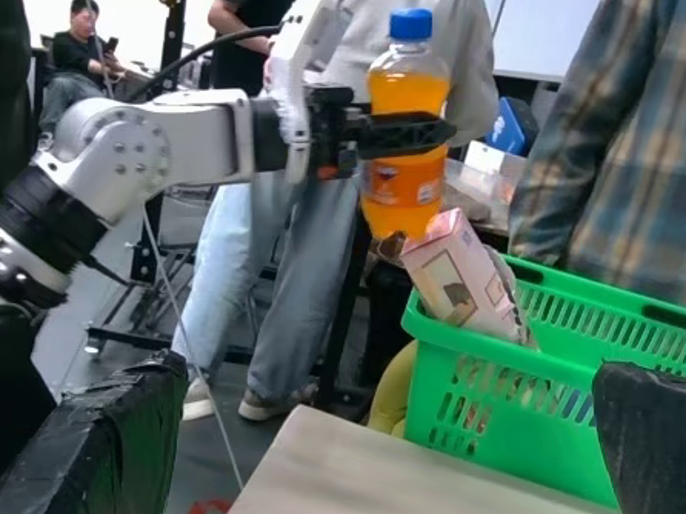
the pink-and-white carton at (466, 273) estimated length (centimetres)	12.3
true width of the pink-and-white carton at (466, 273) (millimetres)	76
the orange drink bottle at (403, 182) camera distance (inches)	17.8
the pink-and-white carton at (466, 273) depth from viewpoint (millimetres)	511
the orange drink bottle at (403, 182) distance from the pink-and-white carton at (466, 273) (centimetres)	10.4
